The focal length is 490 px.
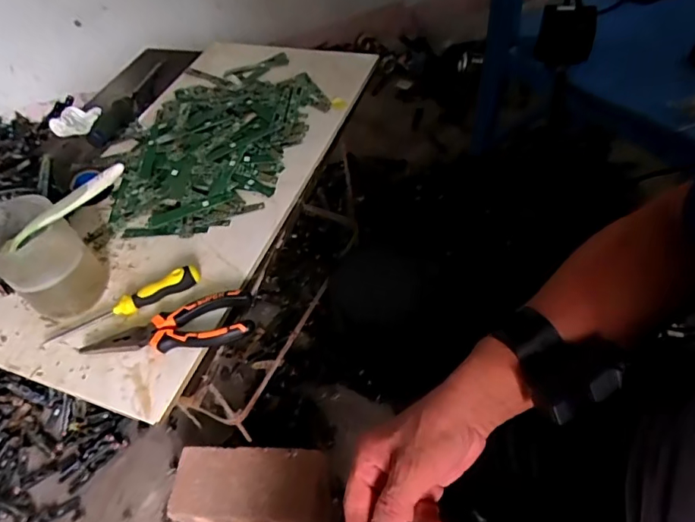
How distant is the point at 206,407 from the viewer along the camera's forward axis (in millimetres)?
693

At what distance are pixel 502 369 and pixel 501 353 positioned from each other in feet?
0.038

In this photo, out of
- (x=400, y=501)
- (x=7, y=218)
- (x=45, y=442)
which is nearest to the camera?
(x=400, y=501)

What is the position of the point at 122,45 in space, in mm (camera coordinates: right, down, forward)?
(-576, -553, 1250)

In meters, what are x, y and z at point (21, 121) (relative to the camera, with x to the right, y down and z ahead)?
(-0.854, -0.365, 1.280)

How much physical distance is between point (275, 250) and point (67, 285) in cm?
20.0

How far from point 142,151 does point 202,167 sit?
99 mm

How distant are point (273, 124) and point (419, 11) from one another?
719mm

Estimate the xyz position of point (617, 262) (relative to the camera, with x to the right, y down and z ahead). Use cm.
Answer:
(19.8, 0.1, 35.9)

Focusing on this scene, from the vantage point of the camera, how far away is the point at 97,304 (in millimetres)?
485

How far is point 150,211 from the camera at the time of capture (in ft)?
1.838

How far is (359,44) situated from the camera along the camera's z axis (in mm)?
1220

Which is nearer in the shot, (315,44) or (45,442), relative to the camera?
(45,442)

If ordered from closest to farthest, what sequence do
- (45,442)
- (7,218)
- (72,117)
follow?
(7,218), (72,117), (45,442)

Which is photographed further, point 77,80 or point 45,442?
point 77,80

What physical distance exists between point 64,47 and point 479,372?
4.318 ft

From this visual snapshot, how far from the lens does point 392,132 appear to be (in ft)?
3.783

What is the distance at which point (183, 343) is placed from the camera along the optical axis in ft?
1.434

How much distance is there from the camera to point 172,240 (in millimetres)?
529

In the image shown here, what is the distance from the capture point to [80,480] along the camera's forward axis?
79.9 cm

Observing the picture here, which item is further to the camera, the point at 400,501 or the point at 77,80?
the point at 77,80

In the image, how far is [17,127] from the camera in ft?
4.163

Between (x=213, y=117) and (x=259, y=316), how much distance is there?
45.2cm
